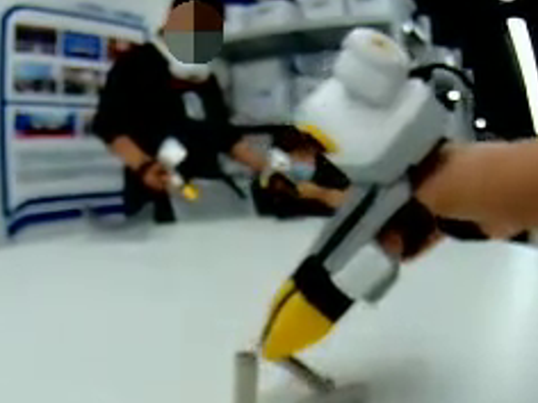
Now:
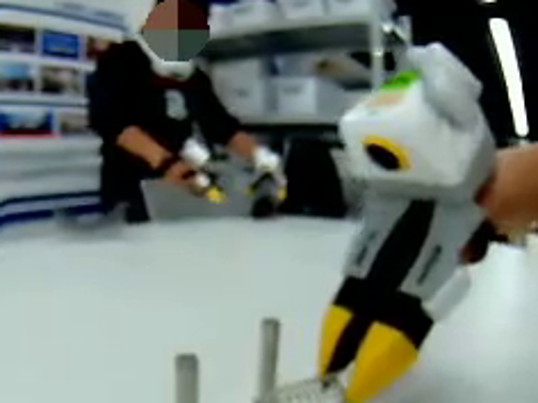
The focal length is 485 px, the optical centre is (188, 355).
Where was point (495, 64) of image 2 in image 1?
[513, 64]
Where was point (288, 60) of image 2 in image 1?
[308, 60]
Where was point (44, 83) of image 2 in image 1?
[66, 83]
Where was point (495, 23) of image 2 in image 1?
[513, 23]
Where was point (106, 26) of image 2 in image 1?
[127, 27]
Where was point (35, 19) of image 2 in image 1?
[56, 20]
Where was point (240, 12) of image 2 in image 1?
[260, 13]
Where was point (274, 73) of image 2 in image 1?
[295, 74]
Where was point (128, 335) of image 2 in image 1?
[168, 335]
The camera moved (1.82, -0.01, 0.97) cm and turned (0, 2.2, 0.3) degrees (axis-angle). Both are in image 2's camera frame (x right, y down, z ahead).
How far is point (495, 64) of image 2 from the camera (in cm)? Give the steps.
Match in image 1: (513, 64)
Lens distortion: too large to triangulate
Estimated depth ≈ 314.3 cm
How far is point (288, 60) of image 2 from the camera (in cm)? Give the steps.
Match in image 1: (308, 60)
Lens distortion: too large to triangulate
Estimated depth ≈ 246.9 cm
